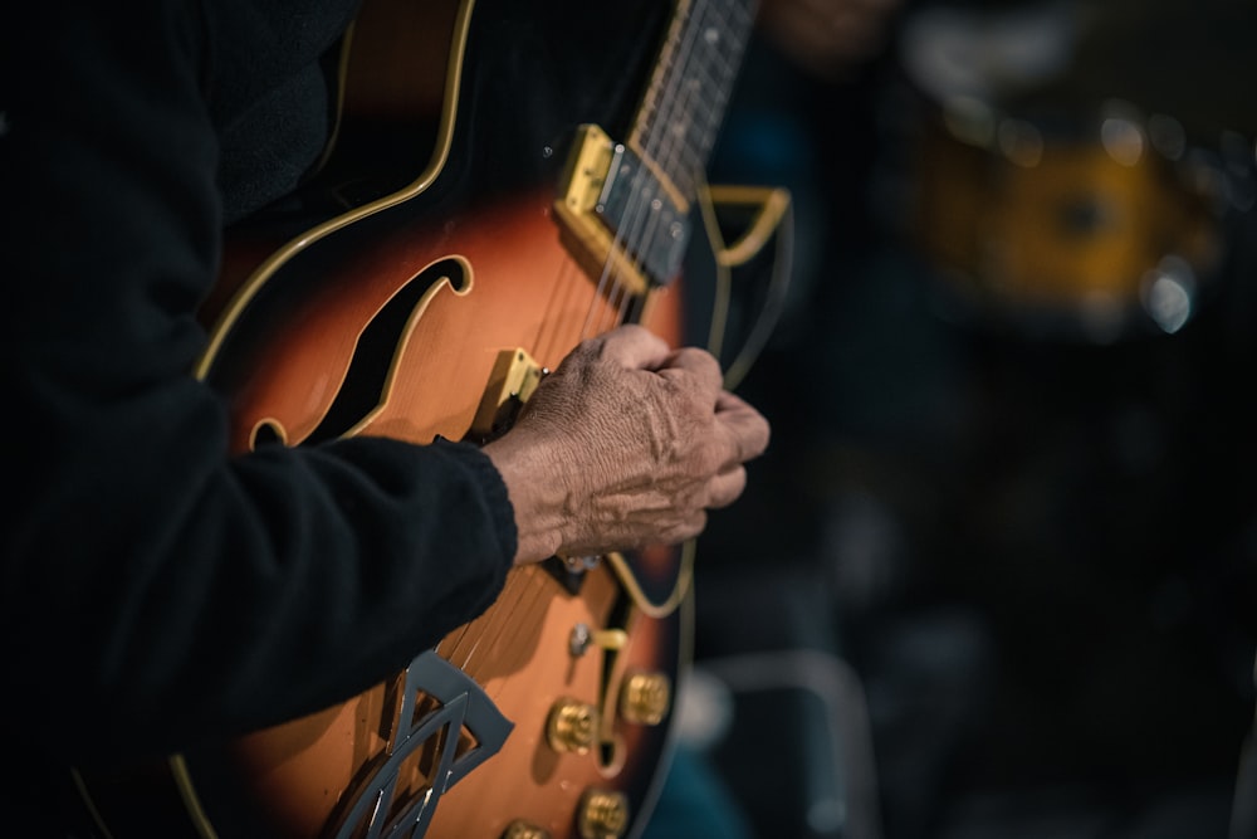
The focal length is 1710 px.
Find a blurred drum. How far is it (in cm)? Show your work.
Pixel: (1066, 223)
Opposite edges: (918, 190), (1222, 255)
Size in the image = √((1222 - 918)² + (255 - 190)²) = 311 px
Real size ≈ 35.0 cm
Depth = focal length · real size / size in the image = 1710 · 35.0 / 311 = 192.4 cm
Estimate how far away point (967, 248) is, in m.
2.002
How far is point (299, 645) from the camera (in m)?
0.667
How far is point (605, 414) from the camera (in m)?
0.787
